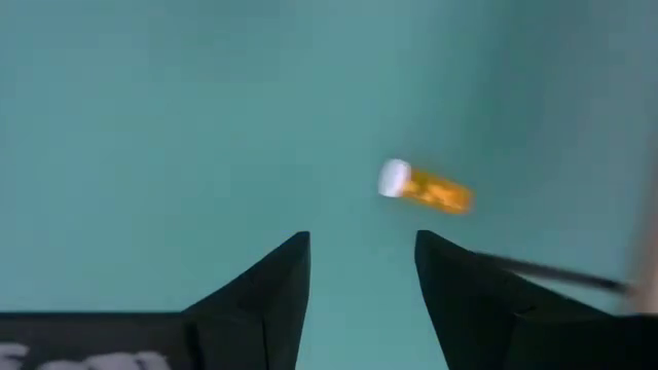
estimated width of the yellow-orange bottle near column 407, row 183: 0.02 meters
